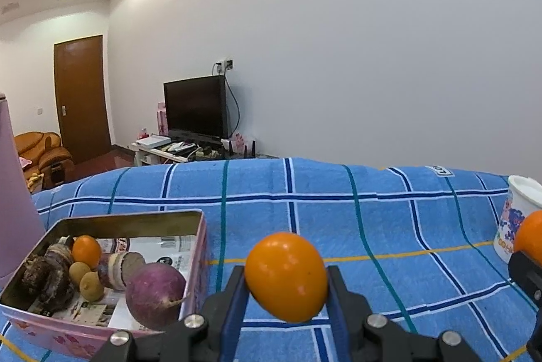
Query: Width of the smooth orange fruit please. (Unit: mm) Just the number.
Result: 34
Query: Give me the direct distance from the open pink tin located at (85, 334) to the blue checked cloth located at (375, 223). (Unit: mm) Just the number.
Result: 303
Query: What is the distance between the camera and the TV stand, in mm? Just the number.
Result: 1765
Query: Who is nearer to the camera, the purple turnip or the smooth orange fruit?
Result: smooth orange fruit
